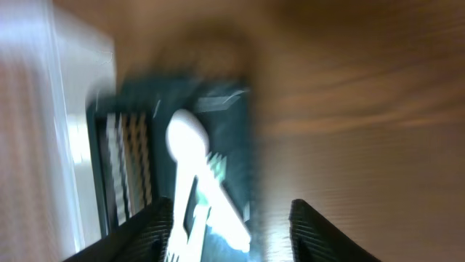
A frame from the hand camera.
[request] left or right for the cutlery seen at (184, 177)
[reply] left
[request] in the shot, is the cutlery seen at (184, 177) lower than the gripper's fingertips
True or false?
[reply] false
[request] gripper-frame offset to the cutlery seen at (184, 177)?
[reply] left: 0.051 meters / down: 0.084 meters / forward: 0.141 meters
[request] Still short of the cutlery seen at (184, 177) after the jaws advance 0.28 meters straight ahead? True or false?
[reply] false
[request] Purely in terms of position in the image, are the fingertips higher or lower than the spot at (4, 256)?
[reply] higher
